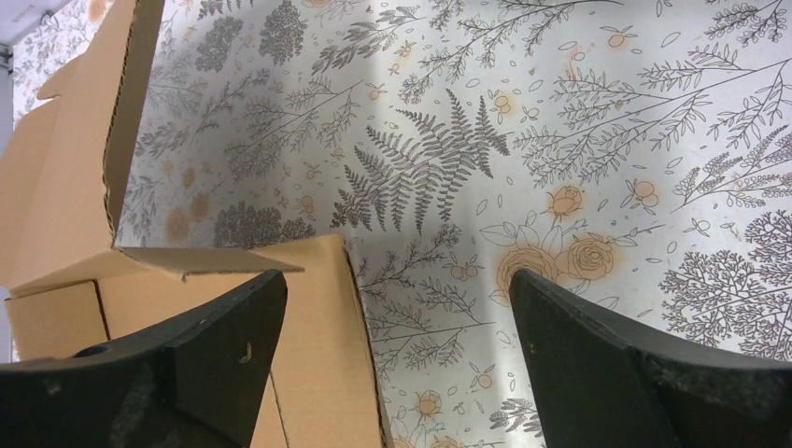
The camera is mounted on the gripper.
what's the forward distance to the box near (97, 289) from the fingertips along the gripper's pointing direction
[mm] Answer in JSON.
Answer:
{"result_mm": 99}
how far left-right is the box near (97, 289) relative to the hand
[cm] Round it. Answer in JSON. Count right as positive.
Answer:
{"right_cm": -26}
